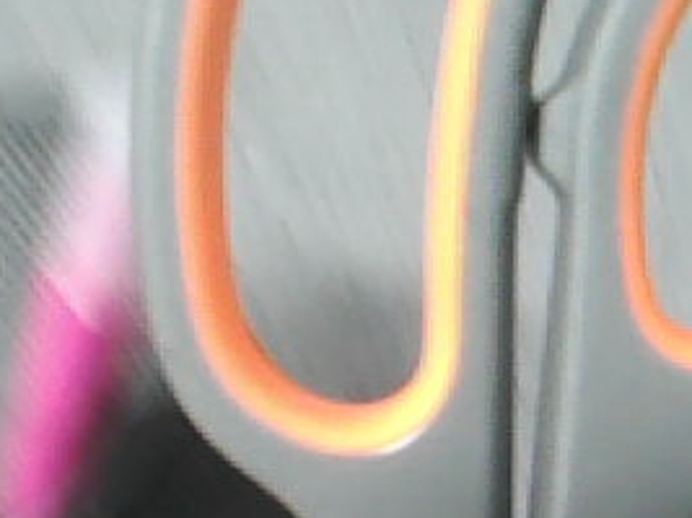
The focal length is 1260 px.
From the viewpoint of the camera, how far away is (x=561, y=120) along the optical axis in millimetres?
122

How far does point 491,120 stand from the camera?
12.1 cm

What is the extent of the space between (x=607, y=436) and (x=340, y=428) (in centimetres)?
2.6

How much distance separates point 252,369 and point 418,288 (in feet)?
0.677

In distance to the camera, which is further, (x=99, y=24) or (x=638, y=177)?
(x=99, y=24)

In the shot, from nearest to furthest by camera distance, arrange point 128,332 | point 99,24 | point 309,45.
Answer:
point 128,332
point 309,45
point 99,24

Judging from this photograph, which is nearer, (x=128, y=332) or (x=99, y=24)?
(x=128, y=332)

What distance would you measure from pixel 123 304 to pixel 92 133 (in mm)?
37

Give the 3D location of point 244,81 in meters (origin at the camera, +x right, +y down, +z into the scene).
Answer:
(-0.029, -0.052, 0.385)

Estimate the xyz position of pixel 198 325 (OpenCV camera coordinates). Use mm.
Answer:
(-14, 6, 121)

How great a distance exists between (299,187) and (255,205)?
13 millimetres

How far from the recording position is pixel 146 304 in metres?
0.123

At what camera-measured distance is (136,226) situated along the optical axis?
0.411ft

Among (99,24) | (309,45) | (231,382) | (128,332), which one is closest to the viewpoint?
(231,382)

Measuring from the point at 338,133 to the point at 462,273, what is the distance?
0.814 ft

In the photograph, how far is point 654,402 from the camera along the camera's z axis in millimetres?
121

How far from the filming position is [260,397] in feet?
0.398

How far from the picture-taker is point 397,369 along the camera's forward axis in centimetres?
31.4

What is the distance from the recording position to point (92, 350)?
0.774ft

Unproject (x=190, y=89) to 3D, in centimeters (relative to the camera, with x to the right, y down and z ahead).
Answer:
(-1.4, -1.6, 12.3)

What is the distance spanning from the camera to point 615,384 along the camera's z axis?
0.397 feet

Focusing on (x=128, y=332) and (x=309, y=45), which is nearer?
(x=128, y=332)
